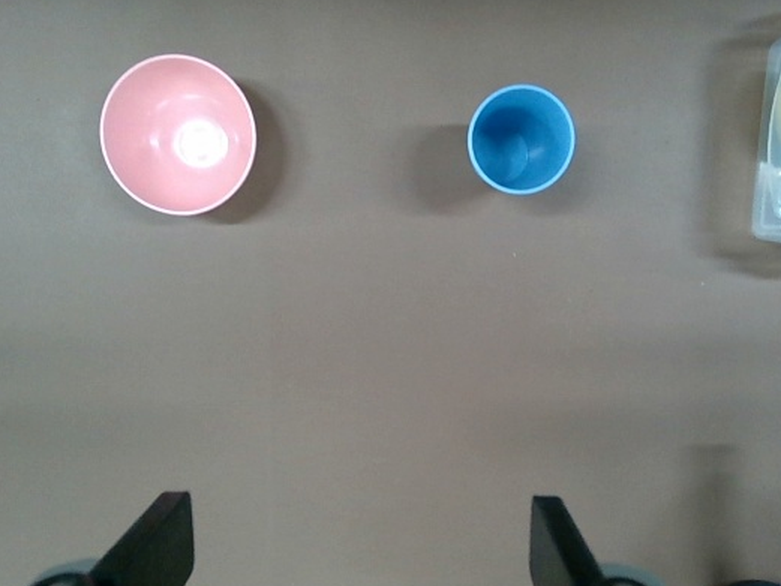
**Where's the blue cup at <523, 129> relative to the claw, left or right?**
right

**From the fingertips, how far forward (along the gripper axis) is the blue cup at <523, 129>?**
37.6 centimeters

